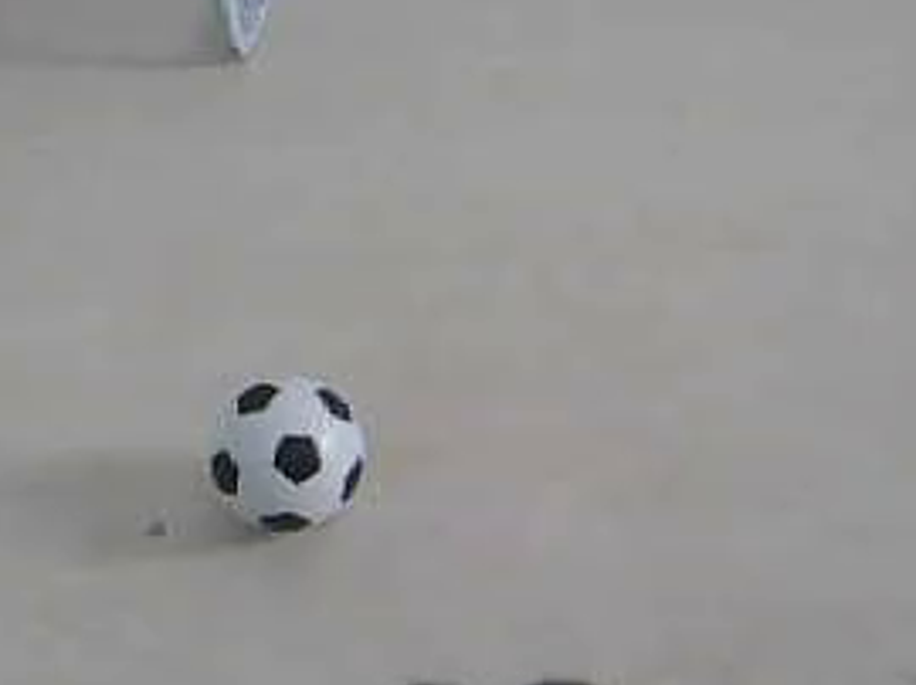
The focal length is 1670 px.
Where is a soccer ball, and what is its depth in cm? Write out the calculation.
Position in the image: (286, 462)
Endpoints: (212, 454), (364, 454)
Apparent size = 364 − 212 = 152 px
Real size ≈ 3.5 cm
Distance from the camera = focal length × real size ÷ apparent size = 1670 × 3.5 ÷ 152 = 38.5 cm
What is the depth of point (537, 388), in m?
0.434
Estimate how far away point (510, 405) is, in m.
0.428
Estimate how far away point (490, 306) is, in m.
0.466
